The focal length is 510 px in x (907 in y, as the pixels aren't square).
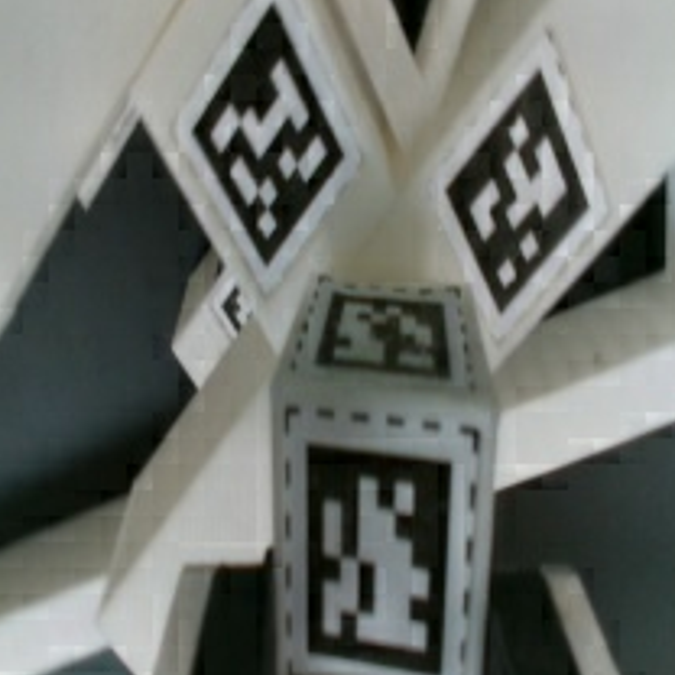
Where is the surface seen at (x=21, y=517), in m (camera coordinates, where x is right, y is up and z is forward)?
(-0.147, -0.047, 0.240)

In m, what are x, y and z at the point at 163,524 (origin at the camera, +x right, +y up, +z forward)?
(-0.039, -0.024, 0.116)

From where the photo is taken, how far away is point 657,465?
0.234 metres

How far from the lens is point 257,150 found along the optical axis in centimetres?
9.3

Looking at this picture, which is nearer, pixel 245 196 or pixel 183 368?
pixel 245 196

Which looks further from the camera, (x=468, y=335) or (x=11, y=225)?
(x=11, y=225)

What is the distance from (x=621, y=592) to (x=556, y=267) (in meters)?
0.198

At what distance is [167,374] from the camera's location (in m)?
0.219

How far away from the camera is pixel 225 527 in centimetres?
11.6

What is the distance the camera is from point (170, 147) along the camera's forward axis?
92 millimetres

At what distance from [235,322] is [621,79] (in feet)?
0.412

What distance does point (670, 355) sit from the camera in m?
0.185

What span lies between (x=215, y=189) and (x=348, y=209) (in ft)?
0.081

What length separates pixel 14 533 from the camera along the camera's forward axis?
0.243 meters

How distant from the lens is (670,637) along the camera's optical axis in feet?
0.862

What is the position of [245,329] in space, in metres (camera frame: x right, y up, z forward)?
(-0.023, 0.001, 0.125)

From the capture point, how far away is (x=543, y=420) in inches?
7.42

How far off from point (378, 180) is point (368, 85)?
10 millimetres

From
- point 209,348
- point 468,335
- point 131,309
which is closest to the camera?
point 468,335

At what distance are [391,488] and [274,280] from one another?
0.140 ft

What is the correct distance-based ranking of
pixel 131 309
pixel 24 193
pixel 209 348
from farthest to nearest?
1. pixel 131 309
2. pixel 209 348
3. pixel 24 193

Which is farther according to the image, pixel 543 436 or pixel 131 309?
pixel 131 309

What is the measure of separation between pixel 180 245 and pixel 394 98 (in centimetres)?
13.2
